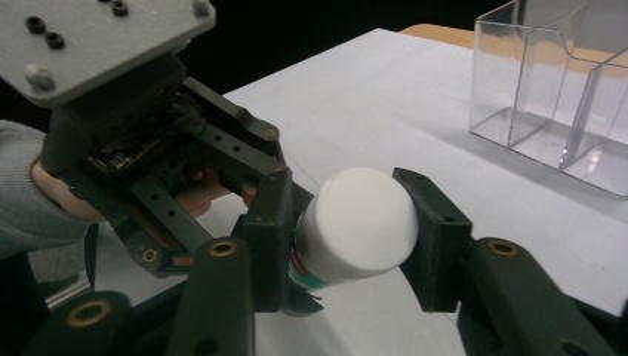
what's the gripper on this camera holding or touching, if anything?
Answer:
It's holding a small bottle with a white cap between its fingers.
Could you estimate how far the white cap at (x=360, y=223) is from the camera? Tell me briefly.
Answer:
It's about 7.8 centimeters away.
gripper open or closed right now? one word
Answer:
Closed
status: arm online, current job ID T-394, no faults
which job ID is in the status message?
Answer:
The current job ID is T-394.
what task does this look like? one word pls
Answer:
Handover
